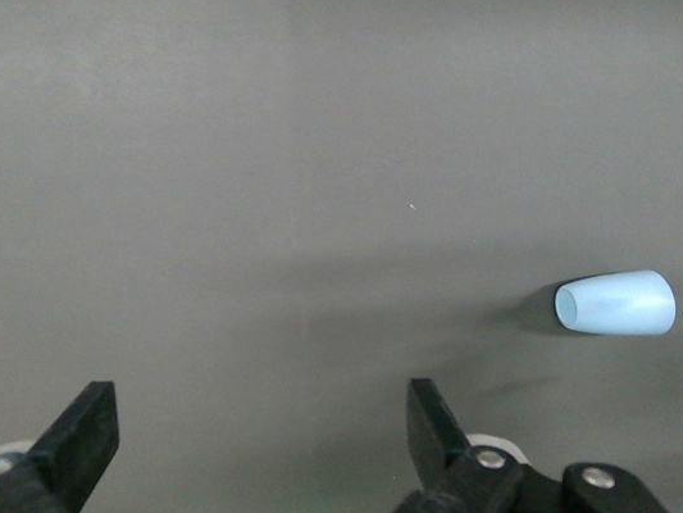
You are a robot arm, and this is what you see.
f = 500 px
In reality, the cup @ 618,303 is 0.072 metres wide.
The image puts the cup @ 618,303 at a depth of 0.567 metres.
